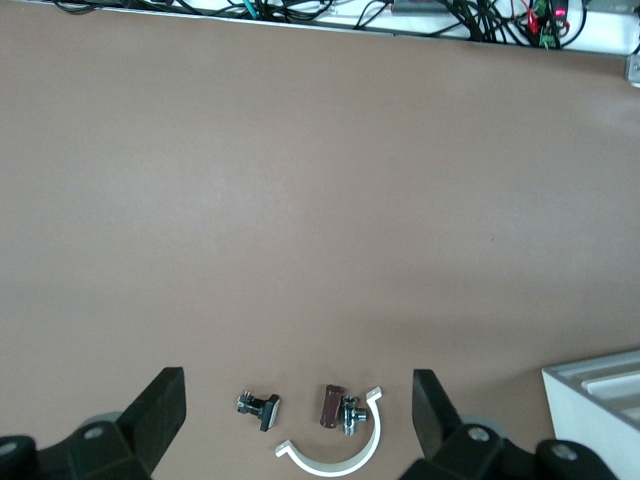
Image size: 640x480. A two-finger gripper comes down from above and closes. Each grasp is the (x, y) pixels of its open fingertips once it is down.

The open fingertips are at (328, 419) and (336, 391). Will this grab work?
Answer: No

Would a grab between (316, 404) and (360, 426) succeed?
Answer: Yes

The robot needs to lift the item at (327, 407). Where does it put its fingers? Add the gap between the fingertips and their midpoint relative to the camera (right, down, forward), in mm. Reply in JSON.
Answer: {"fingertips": [[335, 431], [350, 390]], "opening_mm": 74, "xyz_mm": [33, 275, 638]}

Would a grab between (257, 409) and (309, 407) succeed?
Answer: No

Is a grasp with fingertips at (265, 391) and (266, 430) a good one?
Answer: Yes

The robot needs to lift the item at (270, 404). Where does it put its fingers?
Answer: [[235, 407], [283, 403]]

